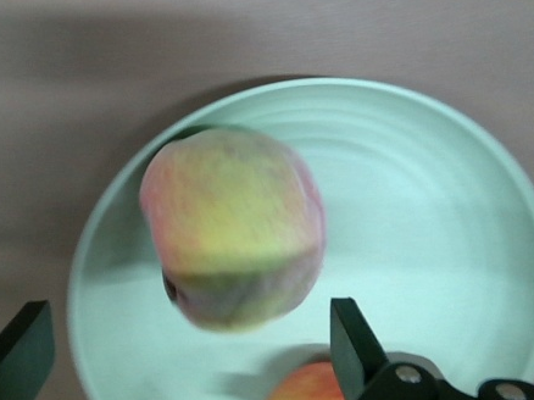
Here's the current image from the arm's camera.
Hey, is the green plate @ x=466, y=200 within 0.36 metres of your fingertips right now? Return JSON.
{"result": true}
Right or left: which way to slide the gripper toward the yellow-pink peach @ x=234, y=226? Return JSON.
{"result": "right"}
